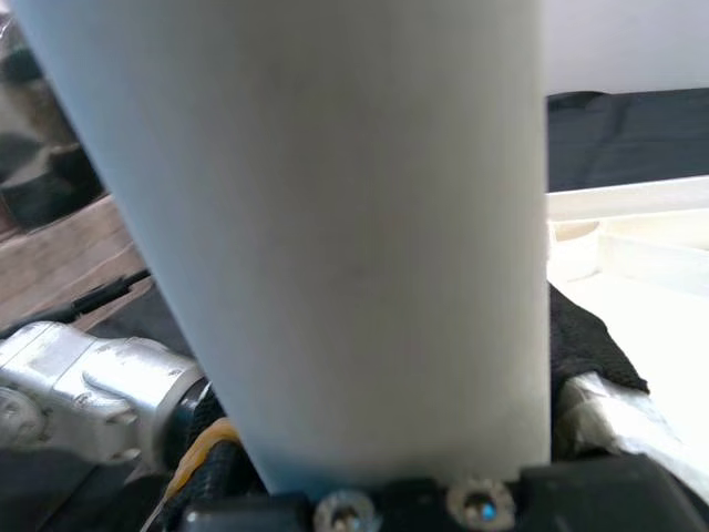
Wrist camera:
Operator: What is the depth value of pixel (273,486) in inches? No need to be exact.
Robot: The depth is 3 inches.
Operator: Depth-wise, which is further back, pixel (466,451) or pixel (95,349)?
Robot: Pixel (95,349) is more distant.
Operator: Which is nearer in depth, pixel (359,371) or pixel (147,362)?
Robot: Pretty sure it's pixel (359,371).
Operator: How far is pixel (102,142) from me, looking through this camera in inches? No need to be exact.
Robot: Roughly 2 inches from the viewpoint.
